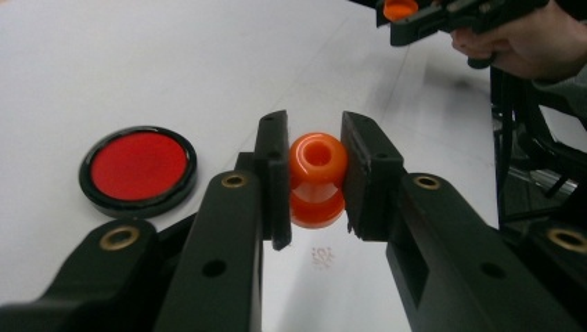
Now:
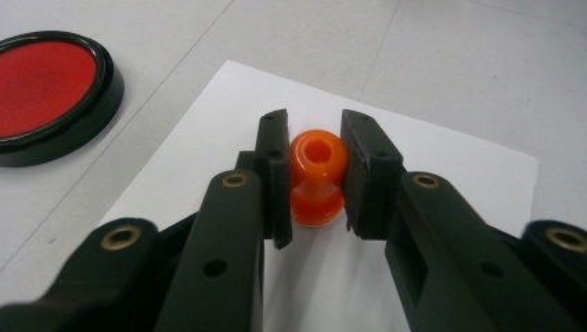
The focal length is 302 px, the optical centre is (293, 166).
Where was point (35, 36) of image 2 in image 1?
[143, 129]
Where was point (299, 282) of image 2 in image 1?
[319, 313]
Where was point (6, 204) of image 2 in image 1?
hidden
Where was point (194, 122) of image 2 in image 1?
hidden
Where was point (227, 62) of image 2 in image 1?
hidden
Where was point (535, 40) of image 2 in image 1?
[460, 167]
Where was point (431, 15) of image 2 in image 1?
[398, 142]
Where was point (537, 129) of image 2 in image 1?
hidden
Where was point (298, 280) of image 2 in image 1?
[318, 311]
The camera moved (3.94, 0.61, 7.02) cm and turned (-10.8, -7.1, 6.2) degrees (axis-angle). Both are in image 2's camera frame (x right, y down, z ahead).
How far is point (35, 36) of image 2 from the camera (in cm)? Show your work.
Same point in image 1: (143, 129)
Lens distortion: small
Corrected for the turn = (143, 129) rotated by (10.8, 7.1, -6.2) degrees = (177, 87)
Parallax in x = 177 - 35 = 142 px
Pixels from centre = 177 - 293 = -116 px
Depth = (focal length * move right - pixels from centre * move ahead) / parallax = (302 * 3.94 - (-116) * 7.02) / 142 = (1189.88 - (-814.32)) / 142 = 2004.2 / 142 = 14.1 cm
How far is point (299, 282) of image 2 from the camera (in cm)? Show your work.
Same point in image 1: (319, 313)
Lens distortion: small
Corrected for the turn = (319, 313) rotated by (10.8, 7.1, -6.2) degrees = (366, 245)
Parallax in x = 366 - 299 = 67 px
Pixels from centre = 366 - 293 = 73 px
Depth = (focal length * move right - pixels from centre * move ahead) / parallax = (302 * 3.94 - 73 * 7.02) / 67 = (1189.88 - 512.46) / 67 = 677.42 / 67 = 10.1 cm
